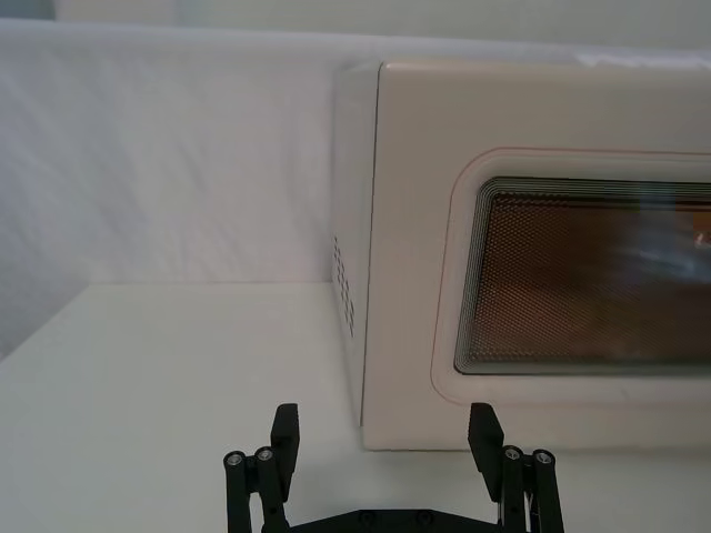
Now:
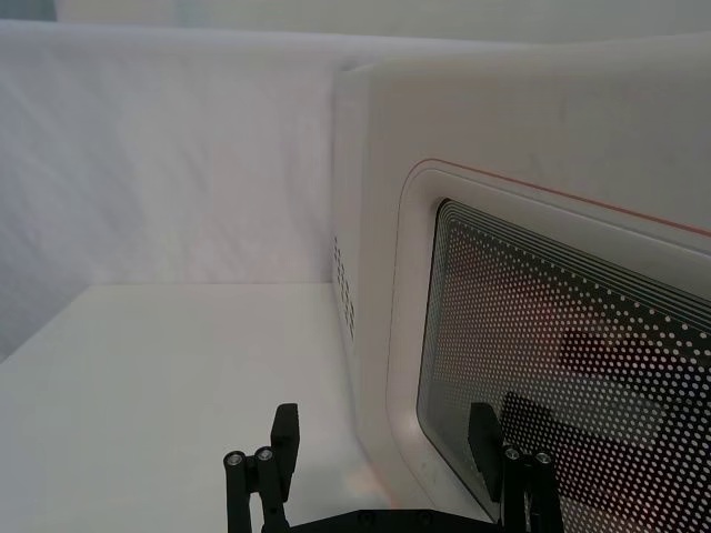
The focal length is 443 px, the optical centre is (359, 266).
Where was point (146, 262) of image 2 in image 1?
[145, 262]
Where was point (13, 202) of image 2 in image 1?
[12, 201]
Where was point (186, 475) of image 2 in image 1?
[187, 475]
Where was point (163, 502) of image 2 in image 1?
[165, 502]
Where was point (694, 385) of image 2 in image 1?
moved
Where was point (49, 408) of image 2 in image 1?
[49, 407]
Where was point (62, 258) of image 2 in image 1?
[61, 257]
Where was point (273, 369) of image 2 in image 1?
[274, 368]
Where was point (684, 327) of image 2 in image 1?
moved
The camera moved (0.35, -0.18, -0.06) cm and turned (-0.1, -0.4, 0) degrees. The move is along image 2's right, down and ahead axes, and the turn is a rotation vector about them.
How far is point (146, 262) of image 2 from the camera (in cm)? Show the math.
In image 1: (145, 262)
Lens distortion: small
Without the rotation = (145, 262) rotated by (0.1, 0.4, 0) degrees = (149, 261)
Disparity in x = 149 - 146 = 3 px, too small to triangulate
Estimated depth ≈ 54.7 cm
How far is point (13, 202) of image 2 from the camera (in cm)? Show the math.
In image 1: (12, 201)
Lens distortion: small
Without the rotation = (12, 201) rotated by (0.1, 0.4, 0) degrees = (17, 201)
Disparity in x = 17 - 13 = 4 px, too small to triangulate
Estimated depth ≈ 49.8 cm
